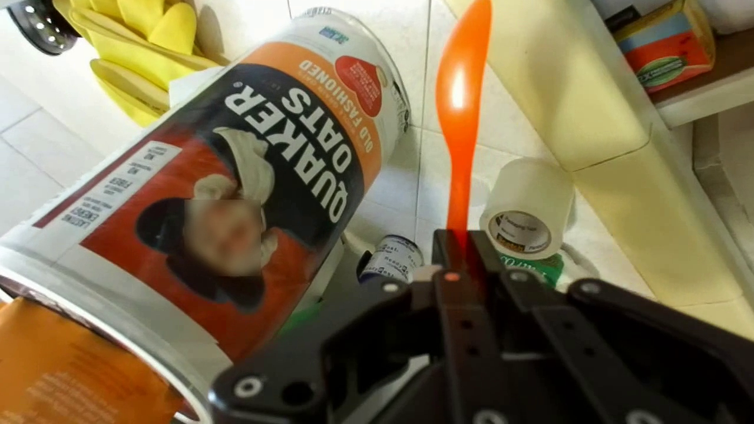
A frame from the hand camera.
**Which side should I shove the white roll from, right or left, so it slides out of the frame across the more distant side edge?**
right

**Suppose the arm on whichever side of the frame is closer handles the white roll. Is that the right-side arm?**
yes

